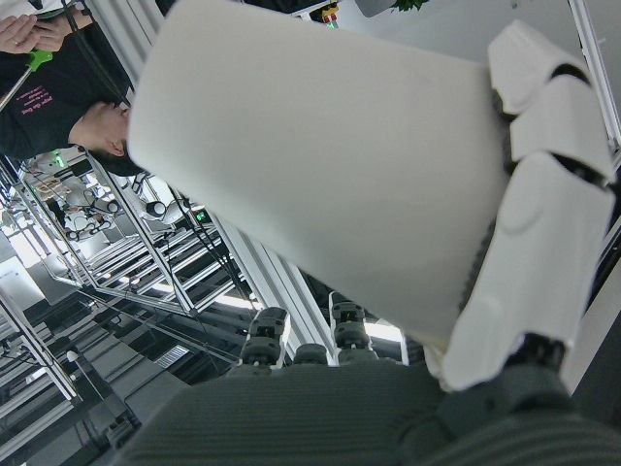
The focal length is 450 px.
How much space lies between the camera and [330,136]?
0.360ft

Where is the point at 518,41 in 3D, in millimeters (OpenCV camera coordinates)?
(45, -43, 98)

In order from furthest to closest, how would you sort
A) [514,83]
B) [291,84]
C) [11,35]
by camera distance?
[11,35]
[291,84]
[514,83]

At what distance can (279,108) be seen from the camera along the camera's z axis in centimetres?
11.4

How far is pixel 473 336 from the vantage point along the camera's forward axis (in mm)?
77

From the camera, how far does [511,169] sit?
9.8cm

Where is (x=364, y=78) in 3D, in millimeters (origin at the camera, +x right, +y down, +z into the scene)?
(13, -39, 112)

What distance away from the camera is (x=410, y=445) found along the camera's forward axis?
7.8cm

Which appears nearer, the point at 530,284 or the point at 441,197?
the point at 530,284

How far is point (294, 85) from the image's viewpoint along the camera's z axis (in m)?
0.114

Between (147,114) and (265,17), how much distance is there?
0.043 metres

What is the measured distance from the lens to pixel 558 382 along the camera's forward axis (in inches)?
2.69

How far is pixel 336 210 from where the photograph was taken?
112 mm

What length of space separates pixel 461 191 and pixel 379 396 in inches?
1.89

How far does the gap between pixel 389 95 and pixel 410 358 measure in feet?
0.399

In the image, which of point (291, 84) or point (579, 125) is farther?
point (291, 84)

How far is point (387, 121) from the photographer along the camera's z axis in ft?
0.355

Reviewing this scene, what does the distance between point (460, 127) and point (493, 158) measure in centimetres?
1.1

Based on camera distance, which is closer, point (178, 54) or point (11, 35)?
point (178, 54)

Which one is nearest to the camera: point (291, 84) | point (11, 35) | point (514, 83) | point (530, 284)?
point (530, 284)

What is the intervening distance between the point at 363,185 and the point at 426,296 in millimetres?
31

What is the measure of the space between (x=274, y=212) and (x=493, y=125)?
5.7cm

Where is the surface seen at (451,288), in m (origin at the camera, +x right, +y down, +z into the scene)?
(0.033, 0.013, 0.108)
